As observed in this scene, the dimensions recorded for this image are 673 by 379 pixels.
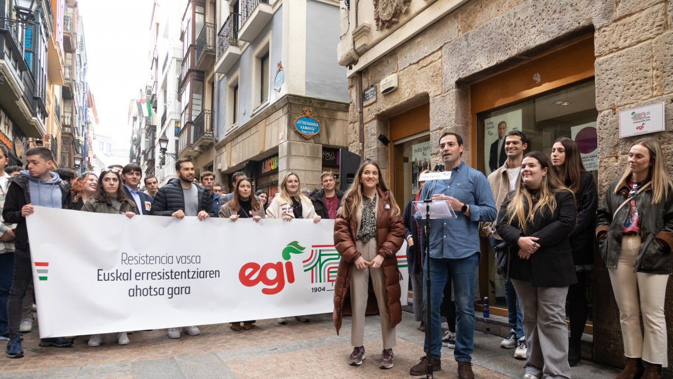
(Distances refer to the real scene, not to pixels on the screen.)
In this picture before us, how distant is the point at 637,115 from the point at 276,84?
406 inches

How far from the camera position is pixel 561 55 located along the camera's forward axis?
4.90 m

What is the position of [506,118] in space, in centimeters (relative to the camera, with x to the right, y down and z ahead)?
(218, -91, 576)

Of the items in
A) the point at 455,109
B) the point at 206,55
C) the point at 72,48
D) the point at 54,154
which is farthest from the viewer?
the point at 72,48

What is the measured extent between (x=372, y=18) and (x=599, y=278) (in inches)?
228

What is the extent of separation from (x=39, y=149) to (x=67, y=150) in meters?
38.9

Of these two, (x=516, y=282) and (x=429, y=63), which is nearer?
(x=516, y=282)

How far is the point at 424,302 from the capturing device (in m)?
3.94

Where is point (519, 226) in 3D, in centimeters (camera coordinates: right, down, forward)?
(141, 29, 347)

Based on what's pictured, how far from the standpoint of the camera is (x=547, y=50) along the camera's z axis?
4.94 m

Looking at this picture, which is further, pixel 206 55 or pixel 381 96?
pixel 206 55

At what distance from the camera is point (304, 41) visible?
12406 mm

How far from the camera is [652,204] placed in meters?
3.27

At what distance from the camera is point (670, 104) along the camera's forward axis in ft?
11.9

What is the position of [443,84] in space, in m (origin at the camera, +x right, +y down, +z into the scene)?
(1.49, -1.46, 6.25)

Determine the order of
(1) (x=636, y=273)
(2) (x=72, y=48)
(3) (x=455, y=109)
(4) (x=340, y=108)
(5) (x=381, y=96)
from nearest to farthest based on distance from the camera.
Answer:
(1) (x=636, y=273)
(3) (x=455, y=109)
(5) (x=381, y=96)
(4) (x=340, y=108)
(2) (x=72, y=48)

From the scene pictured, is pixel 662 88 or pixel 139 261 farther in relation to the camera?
pixel 139 261

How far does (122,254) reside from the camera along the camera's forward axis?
15.5ft

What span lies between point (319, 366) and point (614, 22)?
4.05 meters

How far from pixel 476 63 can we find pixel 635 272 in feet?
10.7

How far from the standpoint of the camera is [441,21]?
636 centimetres

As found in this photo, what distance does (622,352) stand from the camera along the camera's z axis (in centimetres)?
380

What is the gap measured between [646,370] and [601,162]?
179 centimetres
